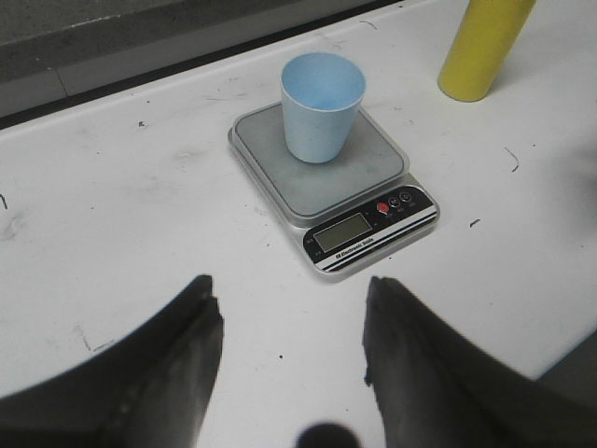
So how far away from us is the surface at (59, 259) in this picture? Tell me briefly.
Maybe 41.0 centimetres.
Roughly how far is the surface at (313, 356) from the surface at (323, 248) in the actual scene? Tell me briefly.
Roughly 9.2 centimetres in a straight line.
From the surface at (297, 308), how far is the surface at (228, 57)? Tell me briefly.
34.8 centimetres or so.
